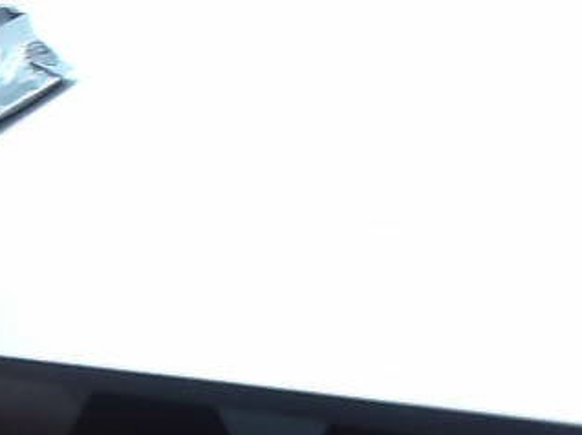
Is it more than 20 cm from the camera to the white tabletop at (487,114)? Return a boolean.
true

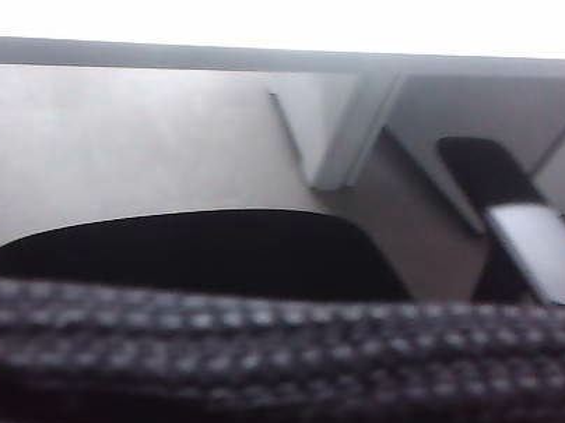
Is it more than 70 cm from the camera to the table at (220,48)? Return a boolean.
false

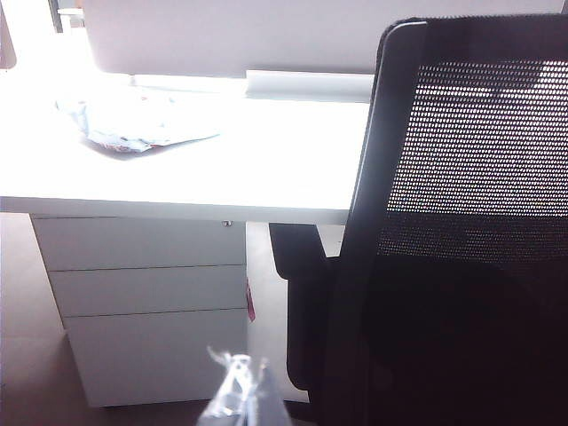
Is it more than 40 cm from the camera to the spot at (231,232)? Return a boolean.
true

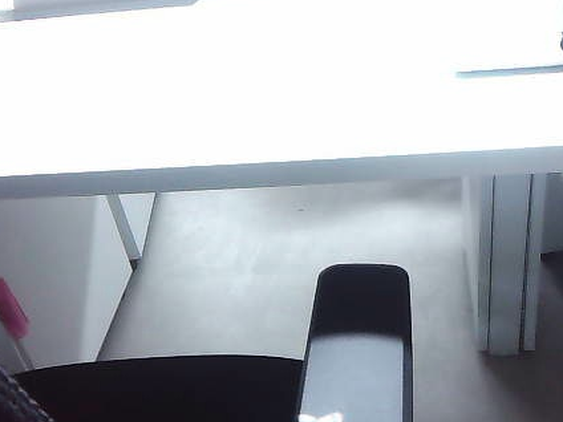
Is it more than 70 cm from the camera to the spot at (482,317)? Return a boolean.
true

